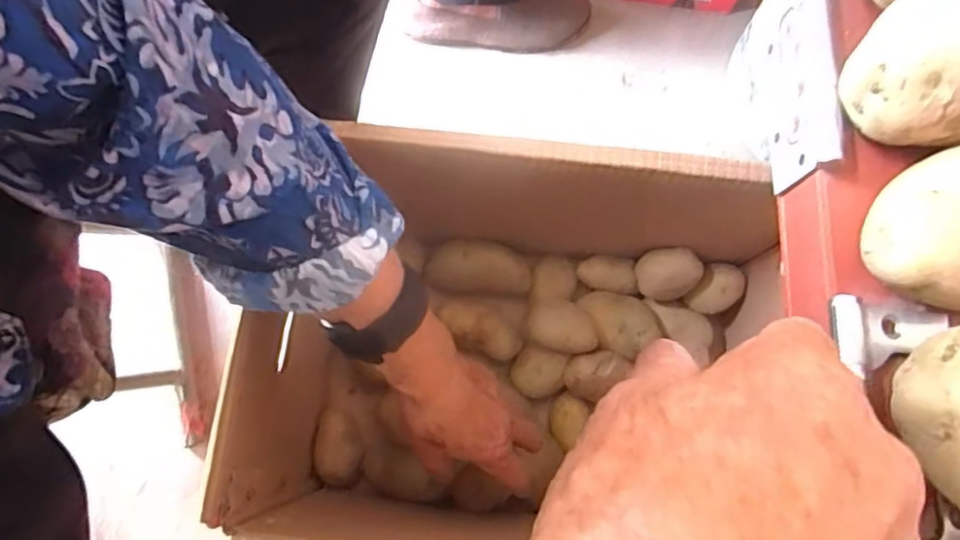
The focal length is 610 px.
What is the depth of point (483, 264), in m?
0.585
